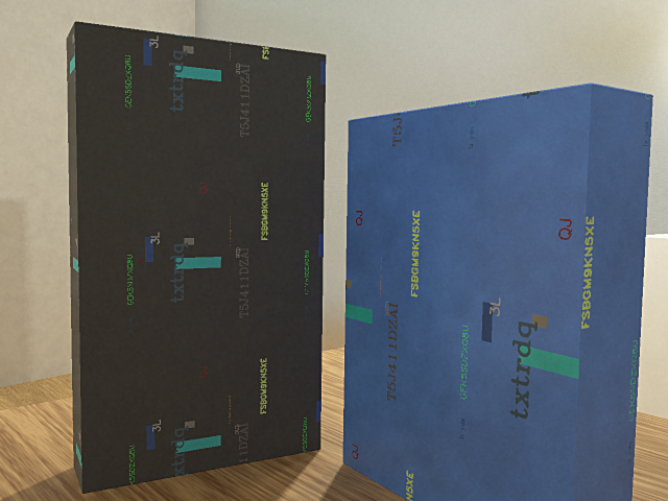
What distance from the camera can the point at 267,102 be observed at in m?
0.507

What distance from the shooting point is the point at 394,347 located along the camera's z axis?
46.6 cm

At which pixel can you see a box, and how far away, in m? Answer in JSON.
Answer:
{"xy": [497, 295], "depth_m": 0.386}

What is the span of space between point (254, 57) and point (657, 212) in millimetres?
2585

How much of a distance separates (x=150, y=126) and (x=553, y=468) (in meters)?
0.343

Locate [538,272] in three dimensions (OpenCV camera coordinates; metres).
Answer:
(0.113, 0.012, 0.361)

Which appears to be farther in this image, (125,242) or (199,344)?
(199,344)

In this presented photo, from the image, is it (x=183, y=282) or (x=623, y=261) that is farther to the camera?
(x=183, y=282)

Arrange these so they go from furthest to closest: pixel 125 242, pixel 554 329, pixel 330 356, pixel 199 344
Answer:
1. pixel 330 356
2. pixel 199 344
3. pixel 125 242
4. pixel 554 329

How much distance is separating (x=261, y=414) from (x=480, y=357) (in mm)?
205

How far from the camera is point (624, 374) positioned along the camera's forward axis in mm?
367

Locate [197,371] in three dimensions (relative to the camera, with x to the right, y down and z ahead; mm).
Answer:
(-103, 91, 497)

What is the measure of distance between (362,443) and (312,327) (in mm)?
101

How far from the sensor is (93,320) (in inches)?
18.08

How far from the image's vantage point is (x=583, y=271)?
0.338 meters

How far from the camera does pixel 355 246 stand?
501 mm

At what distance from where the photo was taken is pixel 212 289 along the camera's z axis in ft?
1.632

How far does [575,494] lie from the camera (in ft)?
1.144
